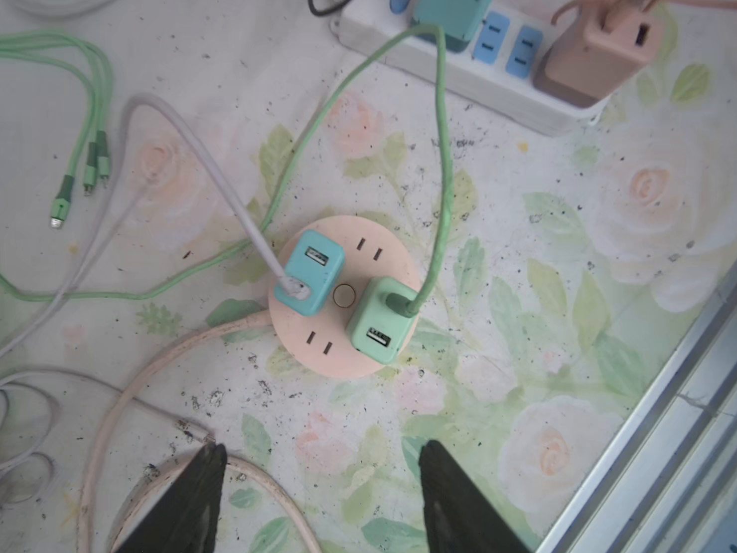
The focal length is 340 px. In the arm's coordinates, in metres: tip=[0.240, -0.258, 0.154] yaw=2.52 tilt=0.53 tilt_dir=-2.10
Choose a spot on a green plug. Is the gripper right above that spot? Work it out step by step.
Green plug: at (376, 329)
Spot straight below the gripper: (329, 368)
Error right in the picture: about 0.025 m
Error up in the picture: about 0.028 m
Picture right, in the arm's axes = (cos(yaw), sin(yaw)) = (cos(2.52), sin(2.52)) = (-0.813, 0.582)
Picture up, in the arm's axes = (-sin(yaw), cos(yaw)) = (-0.582, -0.813)
Move = error right * picture right + error up * picture up = 0.025 * (-0.813, 0.582) + 0.028 * (-0.582, -0.813) = (-0.037, -0.008) m
New position = tip + move = (0.240, -0.258) + (-0.037, -0.008) = (0.203, -0.266) m
Length of the move = sqrt((-0.037)^2 + (-0.008)^2) = 0.038 m
Lined up (within 0.02 m)? 0.038 >= 0.02, so no
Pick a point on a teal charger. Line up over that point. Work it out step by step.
Teal charger: at (316, 261)
Spot straight below the gripper: (329, 368)
Error right in the picture: about -0.006 m
Error up in the picture: about 0.061 m
Picture right, in the arm's axes = (cos(yaw), sin(yaw)) = (cos(2.52), sin(2.52)) = (-0.813, 0.582)
Picture up, in the arm's axes = (-sin(yaw), cos(yaw)) = (-0.582, -0.813)
Move = error right * picture right + error up * picture up = -0.006 * (-0.813, 0.582) + 0.061 * (-0.582, -0.813) = (-0.031, -0.053) m
New position = tip + move = (0.240, -0.258) + (-0.031, -0.053) = (0.209, -0.311) m
Length of the move = sqrt((-0.031)^2 + (-0.053)^2) = 0.061 m
Lined up before the move (within 0.02 m)? 0.061 >= 0.02, so no
